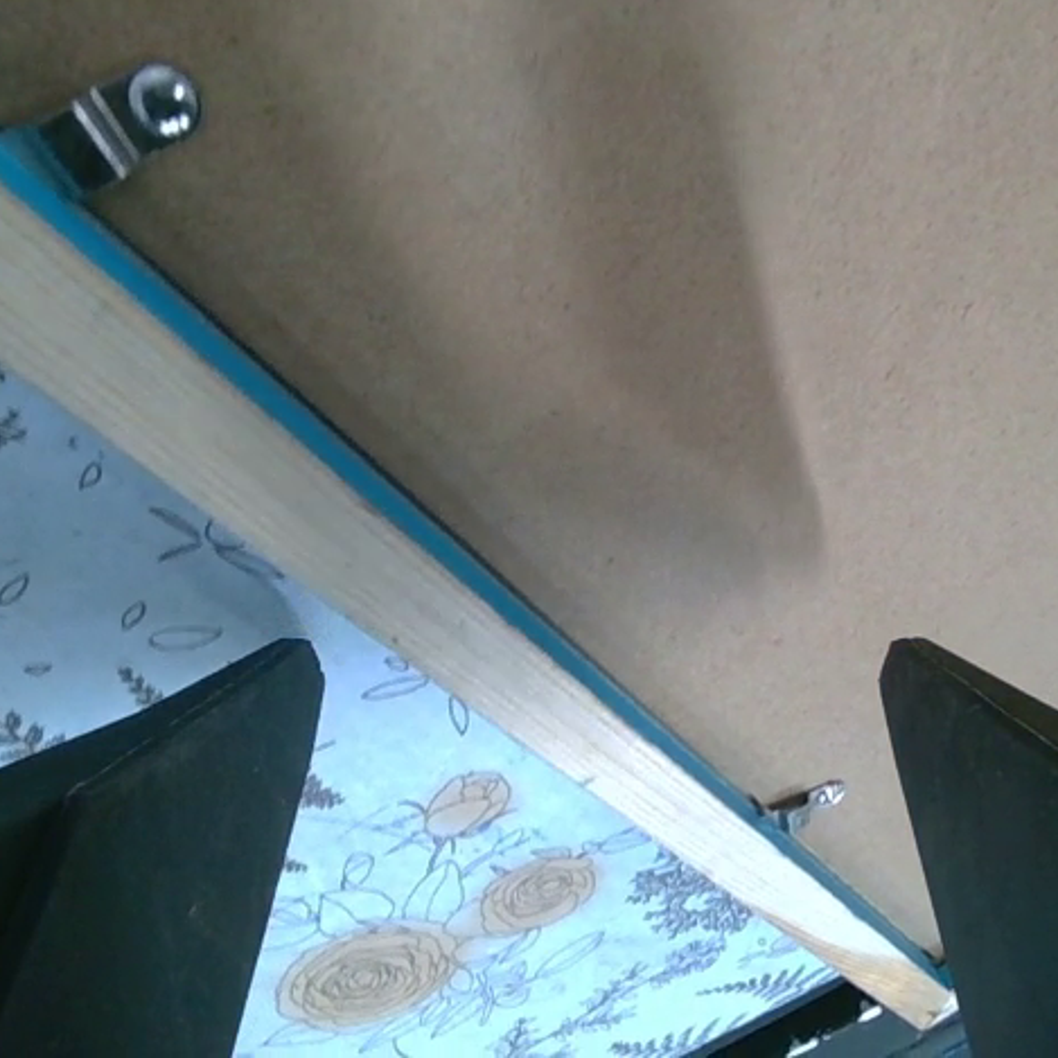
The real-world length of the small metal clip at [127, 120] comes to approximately 1.6 centimeters.
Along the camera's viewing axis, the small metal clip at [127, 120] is 9.6 centimeters out.
